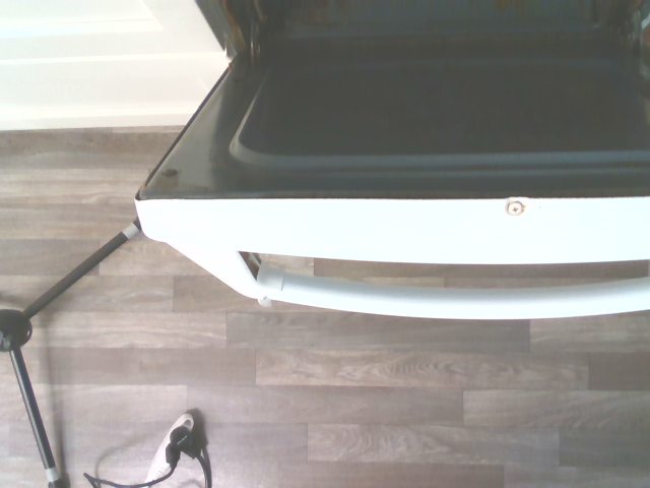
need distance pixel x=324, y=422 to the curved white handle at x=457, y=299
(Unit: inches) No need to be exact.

28 in

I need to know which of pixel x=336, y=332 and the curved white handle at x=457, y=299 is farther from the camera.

Pixel x=336, y=332

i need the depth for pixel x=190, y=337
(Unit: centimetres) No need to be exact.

111 cm

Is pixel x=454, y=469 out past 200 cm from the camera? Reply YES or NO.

NO

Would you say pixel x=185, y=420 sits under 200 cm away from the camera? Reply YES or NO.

YES

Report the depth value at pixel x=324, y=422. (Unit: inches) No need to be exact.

43 in

